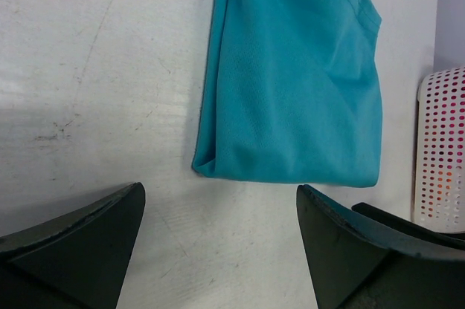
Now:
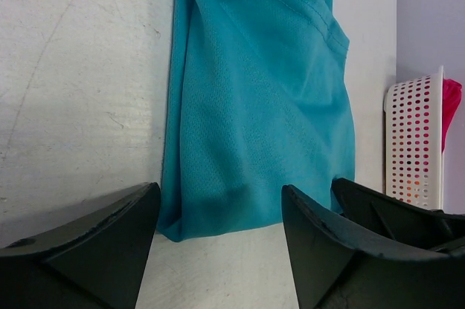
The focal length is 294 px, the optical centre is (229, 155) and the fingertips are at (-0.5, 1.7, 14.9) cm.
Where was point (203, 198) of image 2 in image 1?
[235, 141]
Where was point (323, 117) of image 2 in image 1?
[351, 89]
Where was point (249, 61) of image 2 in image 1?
[282, 24]
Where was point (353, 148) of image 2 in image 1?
[379, 126]
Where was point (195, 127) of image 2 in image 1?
[230, 78]
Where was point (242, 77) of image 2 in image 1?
[275, 37]
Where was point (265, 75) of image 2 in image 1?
[295, 39]
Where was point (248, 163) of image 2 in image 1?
[276, 114]
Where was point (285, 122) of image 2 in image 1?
[312, 85]
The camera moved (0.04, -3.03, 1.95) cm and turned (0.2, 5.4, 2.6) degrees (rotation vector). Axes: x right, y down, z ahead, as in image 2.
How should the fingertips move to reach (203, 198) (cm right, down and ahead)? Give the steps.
In image 1: (235, 141)
Lens distortion: small
Corrected for the turn = (235, 141) rotated by (-0.2, -5.4, -2.6) degrees = (207, 142)
Shift in y = 142 - 198 = -56 px
Pixels from centre = 142 - 155 = -13 px
Depth = (focal length × move down - pixels from centre × move ahead) / shift = (294 × (-3.03) - (-13) × 1.95) / (-56) = (-890.82 - (-25.35)) / (-56) = -865.47 / (-56) = 15.5 cm
Right of the camera = (x - centre x) × depth / focal length = (203 - 229) × 15.5 / 294 = -1.4 cm
Down from the camera = (y - centre y) × depth / focal length = (198 - 155) × 15.5 / 294 = 2.3 cm
From the fingertips = (right, down, depth) - fingertips = (-1.4, 2.3, 15.5) - (-0.5, 1.7, 14.9) = (-0.9, 0.6, 0.6) cm
Would the fingertips close on that exact spot? yes
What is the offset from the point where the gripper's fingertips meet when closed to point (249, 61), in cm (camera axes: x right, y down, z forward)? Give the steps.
In image 1: (282, 24)
Lens distortion: small
Corrected for the turn = (282, 24) rotated by (-0.2, -5.4, -2.6) degrees = (248, 25)
Shift in y = 25 - 61 = -36 px
Pixels from centre = 25 - 155 = -130 px
Depth = (focal length × move down - pixels from centre × move ahead) / shift = (294 × (-3.03) - (-130) × 1.95) / (-36) = (-890.82 - (-253.5)) / (-36) = -637.32 / (-36) = 17.7 cm
Right of the camera = (x - centre x) × depth / focal length = (249 - 229) × 17.7 / 294 = 1.2 cm
Down from the camera = (y - centre y) × depth / focal length = (61 - 155) × 17.7 / 294 = -5.7 cm
From the fingertips = (right, down, depth) - fingertips = (1.2, -5.7, 17.7) - (-0.5, 1.7, 14.9) = (1.7, -7.4, 2.8) cm
Would the fingertips close on that exact spot? no
